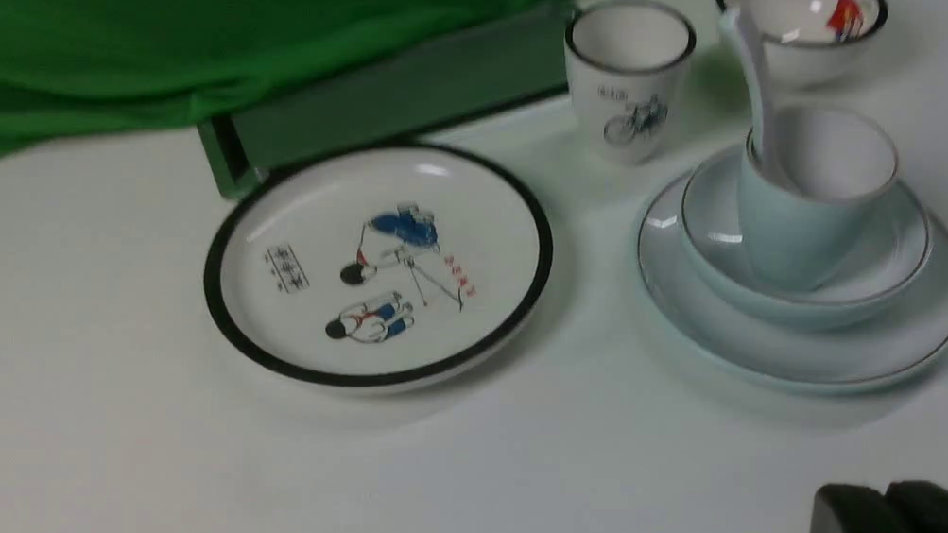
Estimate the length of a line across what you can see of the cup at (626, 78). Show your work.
Actual span ≈ 6.7 cm
Opposite edges: (566, 55), (674, 96)
Span in pixels = √((674 − 566)² + (96 − 55)²) = 116 px
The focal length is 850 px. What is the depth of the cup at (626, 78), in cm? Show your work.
Distance from the camera = focal length × actual span ÷ span in pixels = 850 × 6.7 ÷ 116 = 49.1 cm
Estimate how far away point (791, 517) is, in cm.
38.9
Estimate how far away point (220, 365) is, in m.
0.449
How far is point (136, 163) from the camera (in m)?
0.558
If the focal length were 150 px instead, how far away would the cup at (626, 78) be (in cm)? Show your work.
Distance from the camera = focal length × actual span ÷ span in pixels = 150 × 6.7 ÷ 116 = 8.7 cm
